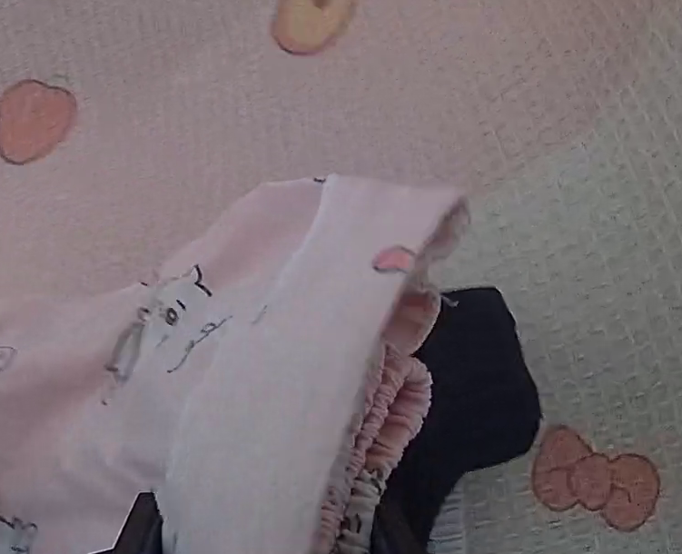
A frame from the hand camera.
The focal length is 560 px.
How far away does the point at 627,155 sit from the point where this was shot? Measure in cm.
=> 19.0 centimetres
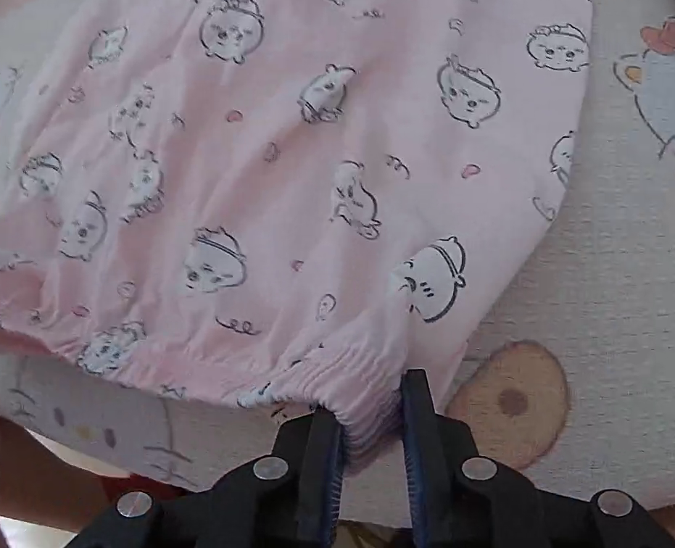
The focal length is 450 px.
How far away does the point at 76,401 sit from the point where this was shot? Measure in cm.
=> 17.9 centimetres
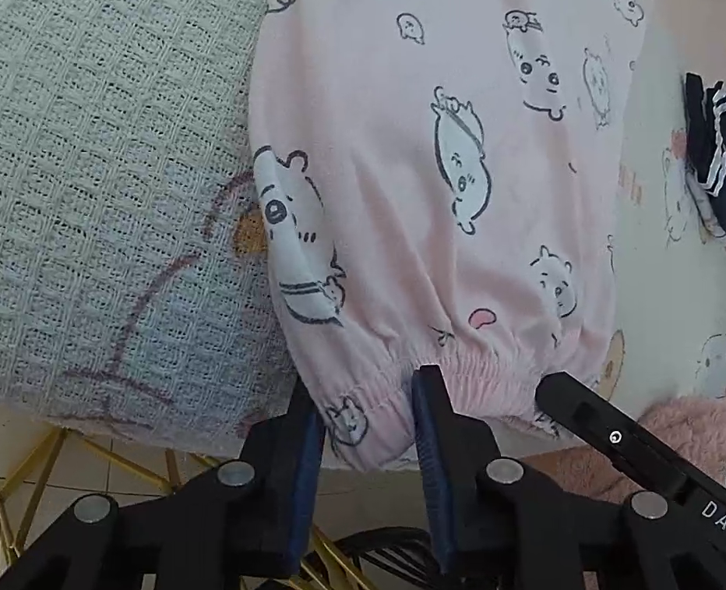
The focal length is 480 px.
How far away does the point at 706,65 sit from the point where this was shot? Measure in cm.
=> 41.1 centimetres
